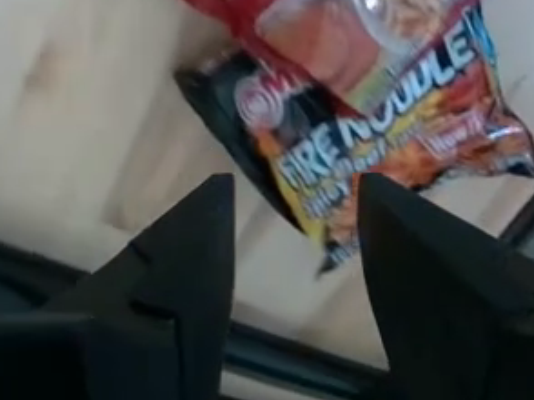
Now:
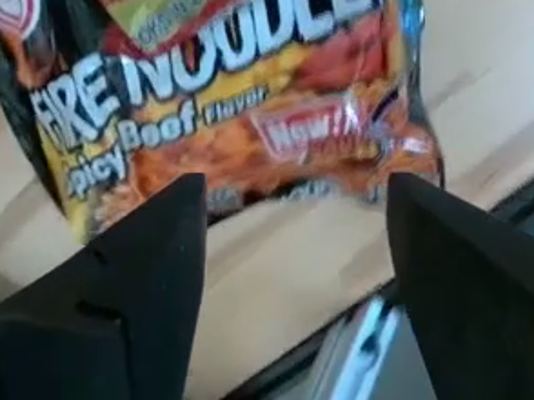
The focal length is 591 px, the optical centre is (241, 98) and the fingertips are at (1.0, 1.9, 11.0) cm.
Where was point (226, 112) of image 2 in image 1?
[404, 138]
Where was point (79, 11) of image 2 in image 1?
[311, 102]
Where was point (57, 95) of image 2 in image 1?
[300, 154]
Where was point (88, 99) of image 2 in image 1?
[322, 151]
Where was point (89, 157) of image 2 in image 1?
[325, 187]
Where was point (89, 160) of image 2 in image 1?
[325, 189]
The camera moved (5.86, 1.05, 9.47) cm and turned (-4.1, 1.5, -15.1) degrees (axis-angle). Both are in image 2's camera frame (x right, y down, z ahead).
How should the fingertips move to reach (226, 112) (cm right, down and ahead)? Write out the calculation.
Match in image 1: (404, 138)
Lens distortion: small
With the camera's turn undone = (404, 138) rotated by (4.1, -1.5, 15.1) degrees = (377, 135)
Shift in x = 377 - 226 = 151 px
Pixels from centre = 377 - 241 = 136 px
Depth = (focal length · move right - pixels from centre · move ahead) / shift = (591 · 5.86 - 136 · 9.47) / 151 = (3463.26 - 1287.92) / 151 = 2175.34 / 151 = 14.4 cm
Right of the camera = (x - centre x) · depth / focal length = (226 - 241) · 14.4 / 591 = -0.4 cm
Down from the camera = (y - centre y) · depth / focal length = (112 - 98) · 14.4 / 591 = 0.3 cm
From the fingertips = (right, down, depth) - fingertips = (-0.4, 0.3, 14.4) - (1.0, 1.9, 11.0) = (-1.4, -1.6, 3.4) cm
Between the fingers? no
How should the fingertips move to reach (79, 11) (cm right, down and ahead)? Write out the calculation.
Match in image 1: (311, 102)
Lens distortion: small
With the camera's turn undone = (311, 102) rotated by (4.1, -1.5, 15.1) degrees = (298, 76)
Shift in x = 298 - 79 = 219 px
Pixels from centre = 298 - 241 = 57 px
Depth = (focal length · move right - pixels from centre · move ahead) / shift = (591 · 5.86 - 57 · 9.47) / 219 = (3463.26 - 539.79) / 219 = 2923.47 / 219 = 13.3 cm
Right of the camera = (x - centre x) · depth / focal length = (79 - 241) · 13.3 / 591 = -3.6 cm
Down from the camera = (y - centre y) · depth / focal length = (11 - 98) · 13.3 / 591 = -2.0 cm
From the fingertips = (right, down, depth) - fingertips = (-3.6, -2.0, 13.3) - (1.0, 1.9, 11.0) = (-4.6, -3.9, 2.3) cm
Between the fingers? no
